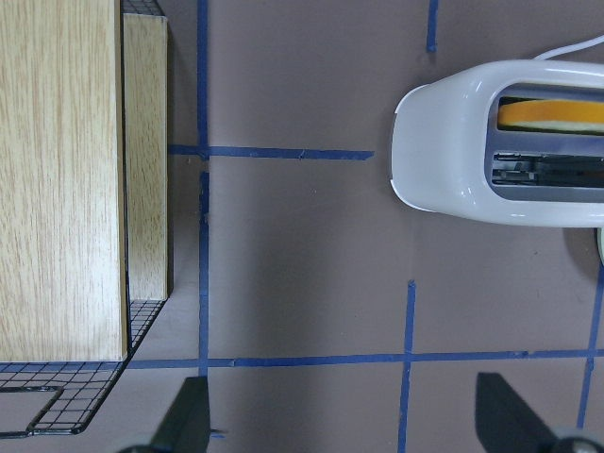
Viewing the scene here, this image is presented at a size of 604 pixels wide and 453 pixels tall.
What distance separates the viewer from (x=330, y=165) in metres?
0.481

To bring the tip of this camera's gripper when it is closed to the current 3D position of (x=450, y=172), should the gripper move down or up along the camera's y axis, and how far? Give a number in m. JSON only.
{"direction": "up", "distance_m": 0.101}

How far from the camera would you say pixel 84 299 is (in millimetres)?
296

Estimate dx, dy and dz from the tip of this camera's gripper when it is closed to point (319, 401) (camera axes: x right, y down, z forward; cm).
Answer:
(0.4, 15.1, 35.9)

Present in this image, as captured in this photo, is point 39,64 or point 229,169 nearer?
point 39,64

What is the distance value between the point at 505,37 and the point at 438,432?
47.5cm

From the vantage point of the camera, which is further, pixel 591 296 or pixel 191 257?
pixel 591 296

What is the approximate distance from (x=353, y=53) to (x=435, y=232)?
0.220 m

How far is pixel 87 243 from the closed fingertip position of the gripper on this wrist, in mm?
210

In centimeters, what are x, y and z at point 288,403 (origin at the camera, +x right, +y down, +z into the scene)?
(-2.1, 21.0, 51.5)

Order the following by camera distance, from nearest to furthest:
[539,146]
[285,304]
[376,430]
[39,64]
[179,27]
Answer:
[39,64]
[539,146]
[179,27]
[285,304]
[376,430]

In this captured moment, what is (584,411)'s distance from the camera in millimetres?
567

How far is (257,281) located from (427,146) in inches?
9.21

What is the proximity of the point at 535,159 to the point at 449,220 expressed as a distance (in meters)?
0.138

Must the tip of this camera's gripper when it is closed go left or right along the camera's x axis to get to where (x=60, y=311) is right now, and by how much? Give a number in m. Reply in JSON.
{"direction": "left", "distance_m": 0.178}

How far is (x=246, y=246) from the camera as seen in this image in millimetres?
482

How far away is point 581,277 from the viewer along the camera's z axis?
539 mm

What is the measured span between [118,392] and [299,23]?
44.9 centimetres

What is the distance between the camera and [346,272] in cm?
50.1

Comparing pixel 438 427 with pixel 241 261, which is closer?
pixel 241 261

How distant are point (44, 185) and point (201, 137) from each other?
19.8 centimetres

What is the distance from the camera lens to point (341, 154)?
480 millimetres

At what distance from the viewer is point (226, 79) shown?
0.455 metres

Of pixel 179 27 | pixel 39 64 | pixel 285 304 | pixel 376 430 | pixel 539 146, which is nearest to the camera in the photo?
pixel 39 64

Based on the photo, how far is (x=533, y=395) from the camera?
1.816ft

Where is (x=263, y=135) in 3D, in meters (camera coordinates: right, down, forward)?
(-0.045, -0.097, 0.467)

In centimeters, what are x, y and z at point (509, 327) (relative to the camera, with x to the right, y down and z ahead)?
(24.9, 12.4, 53.5)
